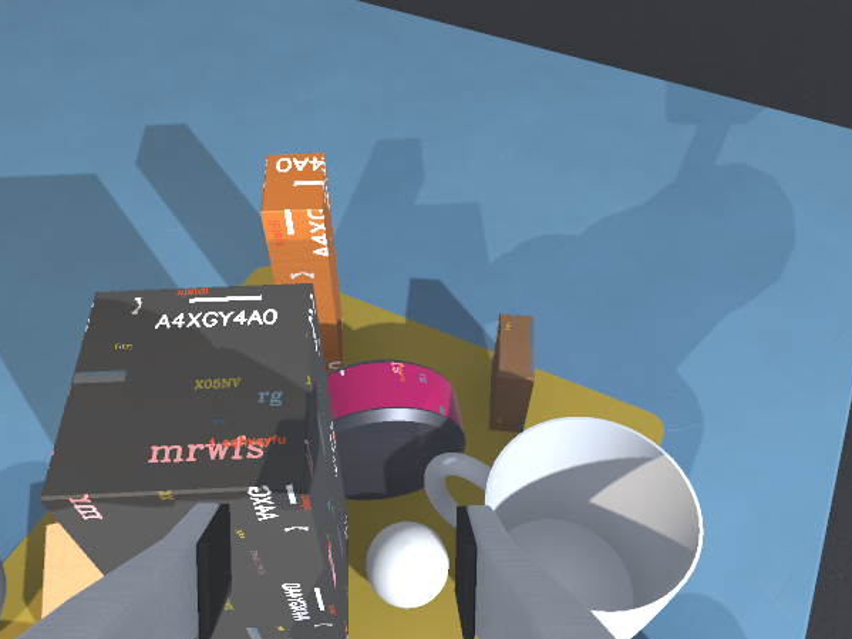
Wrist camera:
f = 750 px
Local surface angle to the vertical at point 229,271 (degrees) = 90°
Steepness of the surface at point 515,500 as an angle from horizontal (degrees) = 86°
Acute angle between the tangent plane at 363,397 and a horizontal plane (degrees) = 9°
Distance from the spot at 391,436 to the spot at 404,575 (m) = 0.063 meters
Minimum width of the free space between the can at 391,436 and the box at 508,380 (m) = 0.023 meters
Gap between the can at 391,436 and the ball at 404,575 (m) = 0.024 meters
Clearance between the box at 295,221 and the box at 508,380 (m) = 0.090 meters
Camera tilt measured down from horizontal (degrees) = 50°
